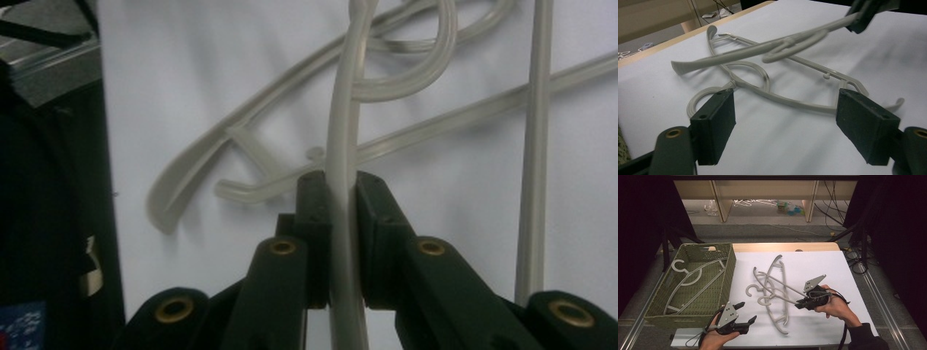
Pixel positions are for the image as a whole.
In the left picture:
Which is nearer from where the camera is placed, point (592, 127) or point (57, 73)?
point (592, 127)

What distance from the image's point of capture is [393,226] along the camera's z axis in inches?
2.86

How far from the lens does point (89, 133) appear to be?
1.034 feet

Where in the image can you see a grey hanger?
[349, 137]

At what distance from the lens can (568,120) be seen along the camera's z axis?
0.598 feet

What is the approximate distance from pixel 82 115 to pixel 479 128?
369mm

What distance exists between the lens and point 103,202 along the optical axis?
275 millimetres

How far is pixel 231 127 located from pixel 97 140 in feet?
0.636

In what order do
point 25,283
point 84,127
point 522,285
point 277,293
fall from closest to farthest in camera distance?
point 277,293, point 522,285, point 25,283, point 84,127

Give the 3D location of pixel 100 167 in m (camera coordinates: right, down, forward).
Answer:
(-0.195, -0.007, 0.294)

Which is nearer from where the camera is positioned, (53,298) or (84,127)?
(53,298)

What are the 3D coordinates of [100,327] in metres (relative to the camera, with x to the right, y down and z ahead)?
(-0.161, 0.118, 0.243)

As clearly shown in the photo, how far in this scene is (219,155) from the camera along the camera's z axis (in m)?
0.204

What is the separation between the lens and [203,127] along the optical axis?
0.218 m

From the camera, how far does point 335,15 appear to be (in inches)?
9.40

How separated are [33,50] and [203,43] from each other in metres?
1.498

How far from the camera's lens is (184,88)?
0.767ft

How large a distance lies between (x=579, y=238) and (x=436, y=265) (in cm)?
14.6
